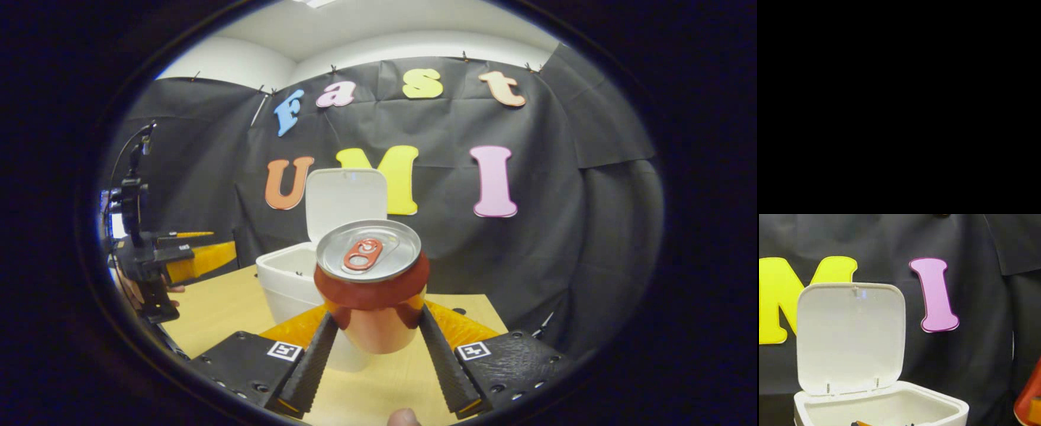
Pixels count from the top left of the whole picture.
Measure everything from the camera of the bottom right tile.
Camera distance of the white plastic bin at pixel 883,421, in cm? 36.3
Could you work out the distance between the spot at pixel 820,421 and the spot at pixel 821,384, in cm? 6.7
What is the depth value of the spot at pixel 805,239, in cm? 64.9
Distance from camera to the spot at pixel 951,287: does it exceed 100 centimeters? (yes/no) no
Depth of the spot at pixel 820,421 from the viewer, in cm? 30.6
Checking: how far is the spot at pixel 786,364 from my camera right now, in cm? 57.7
